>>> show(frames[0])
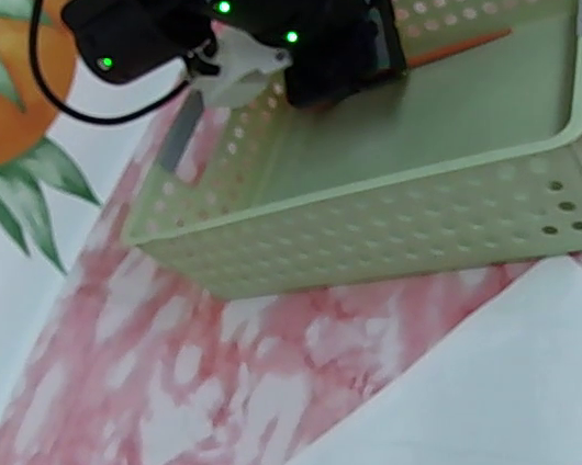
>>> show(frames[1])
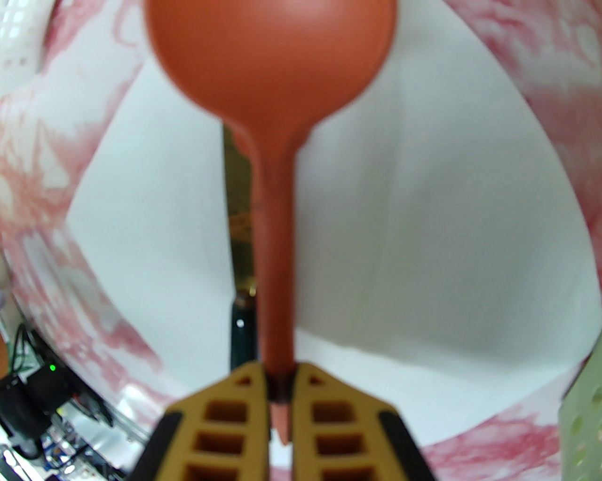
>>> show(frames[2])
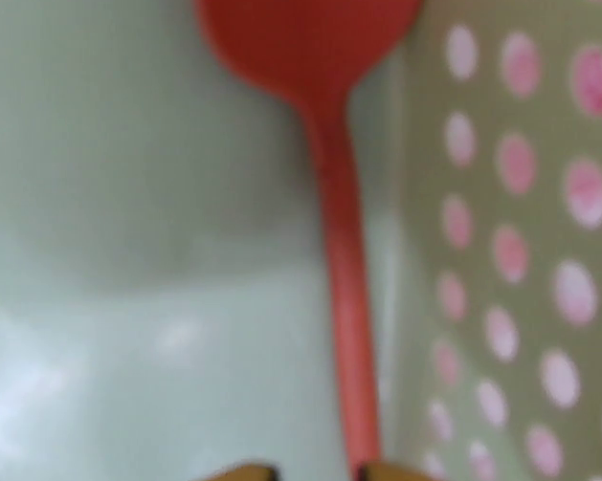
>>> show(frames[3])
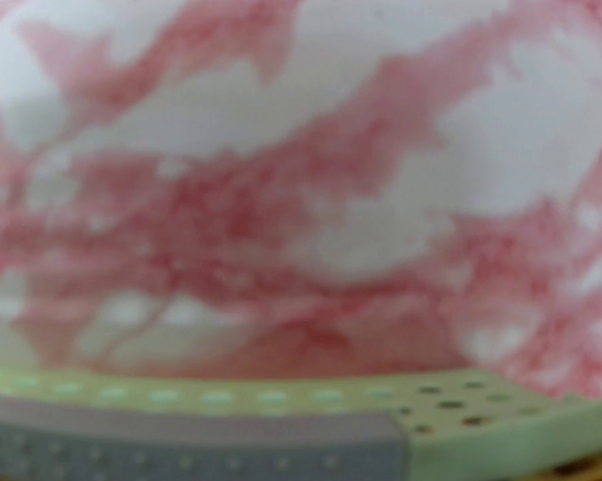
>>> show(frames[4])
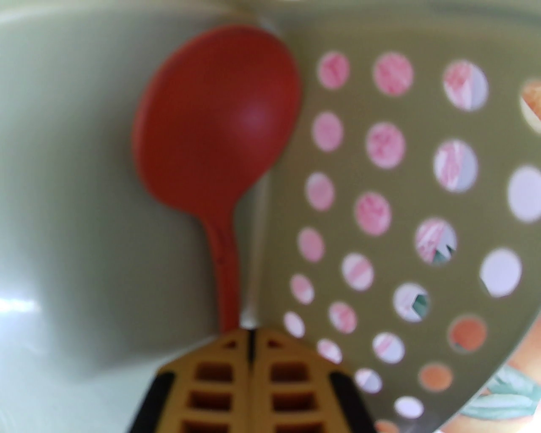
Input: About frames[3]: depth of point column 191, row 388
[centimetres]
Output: 12.6
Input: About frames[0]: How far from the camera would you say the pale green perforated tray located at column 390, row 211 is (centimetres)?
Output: 34.5
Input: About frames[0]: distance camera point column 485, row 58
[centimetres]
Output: 46.3
